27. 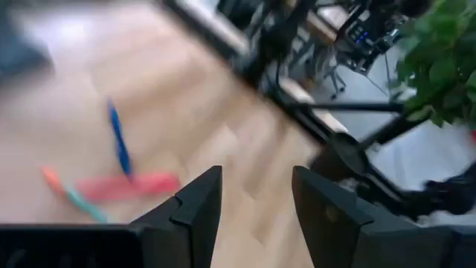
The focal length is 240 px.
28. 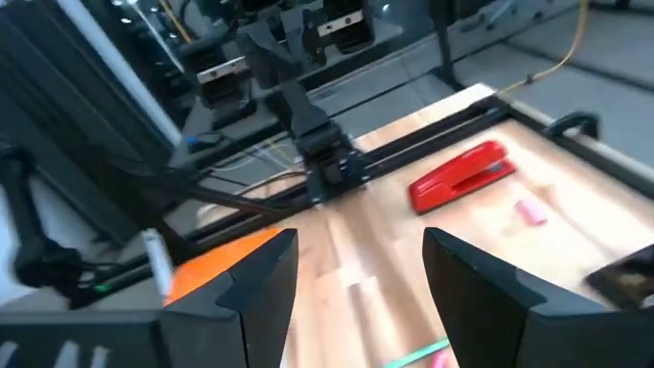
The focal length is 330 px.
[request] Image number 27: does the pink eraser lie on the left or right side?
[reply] left
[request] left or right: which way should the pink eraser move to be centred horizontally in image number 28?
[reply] left
